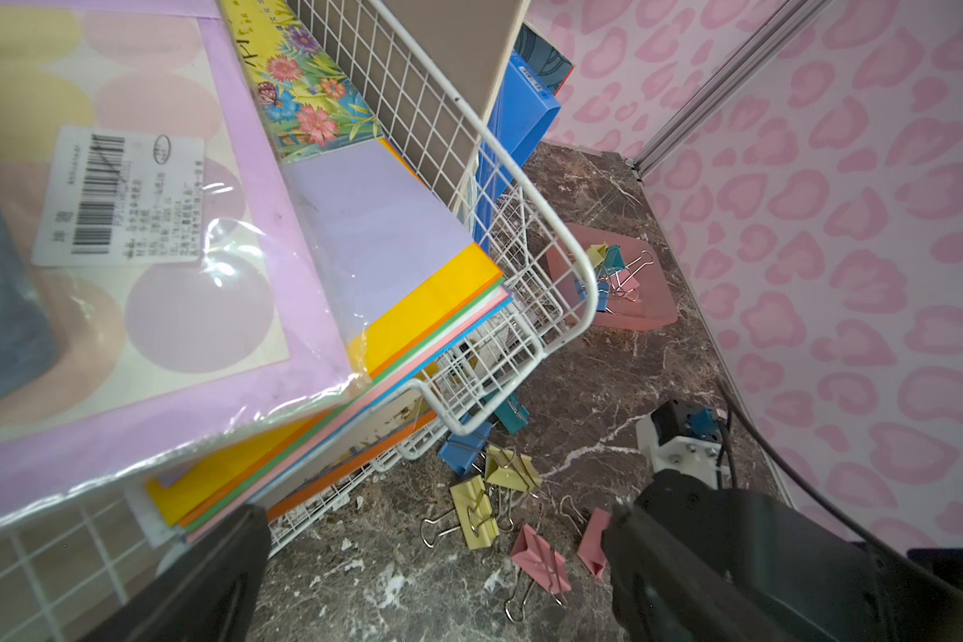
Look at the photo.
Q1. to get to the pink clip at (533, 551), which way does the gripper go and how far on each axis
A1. 8.6 cm right, 23.0 cm down and 13.6 cm forward

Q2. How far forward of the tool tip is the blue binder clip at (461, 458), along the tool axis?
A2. 18.2 cm

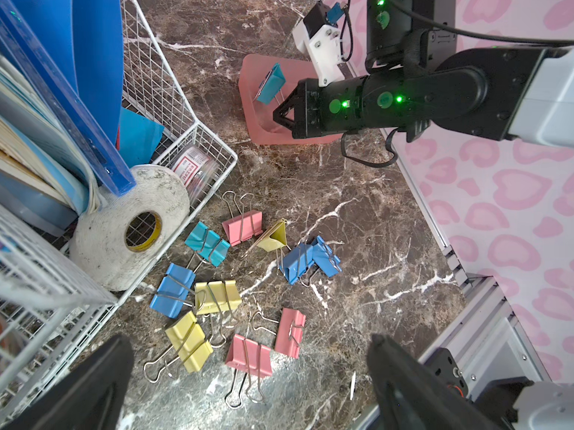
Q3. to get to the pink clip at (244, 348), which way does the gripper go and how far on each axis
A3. 0.6 cm left, 18.8 cm down and 13.1 cm forward

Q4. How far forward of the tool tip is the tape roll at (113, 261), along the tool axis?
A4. 11.6 cm

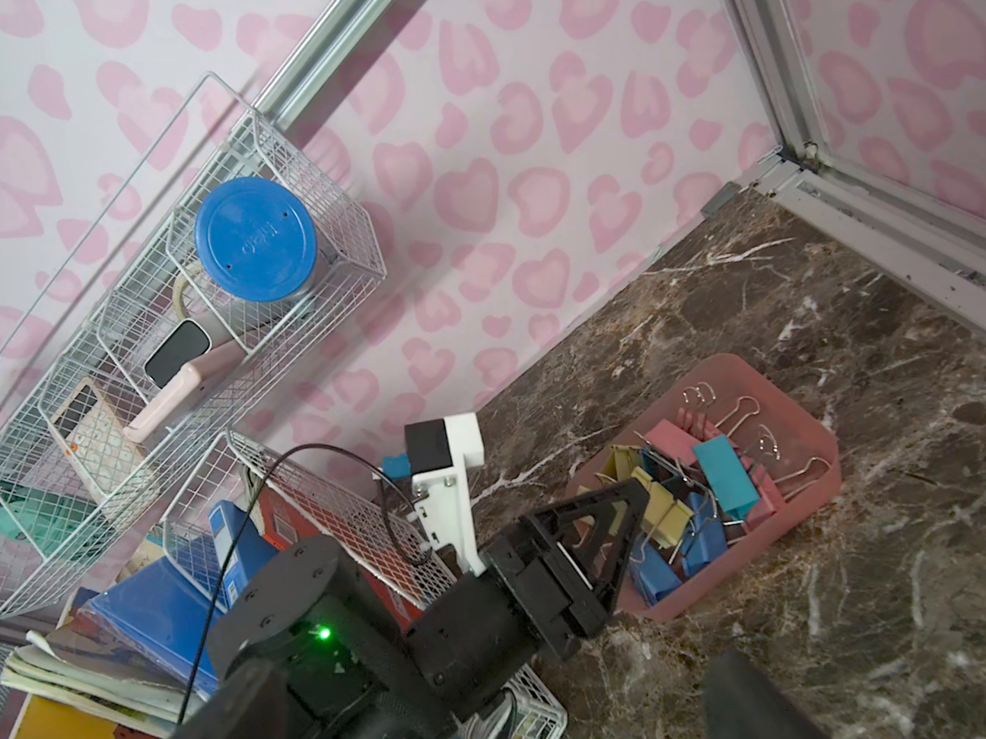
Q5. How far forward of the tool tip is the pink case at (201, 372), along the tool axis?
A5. 27.0 cm

